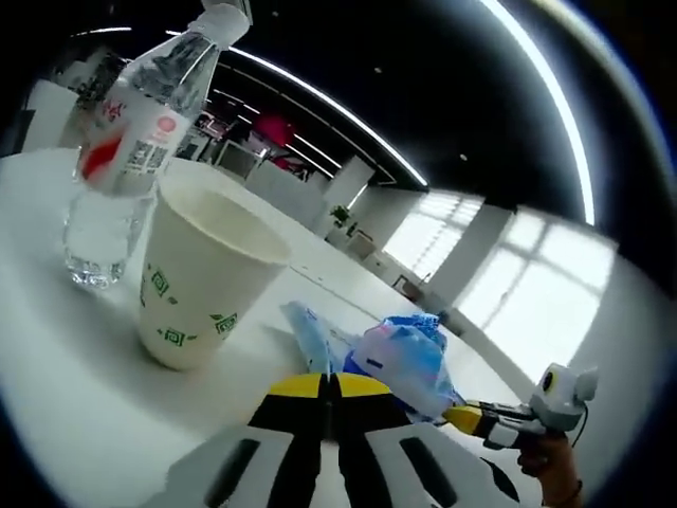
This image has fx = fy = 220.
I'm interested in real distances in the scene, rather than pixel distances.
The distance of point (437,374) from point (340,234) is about three hundred twenty centimetres.
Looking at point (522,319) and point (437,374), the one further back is point (522,319).
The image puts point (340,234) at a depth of three hundred thirty centimetres.
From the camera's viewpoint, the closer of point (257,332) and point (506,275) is point (257,332).
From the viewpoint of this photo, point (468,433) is sixteen centimetres away.
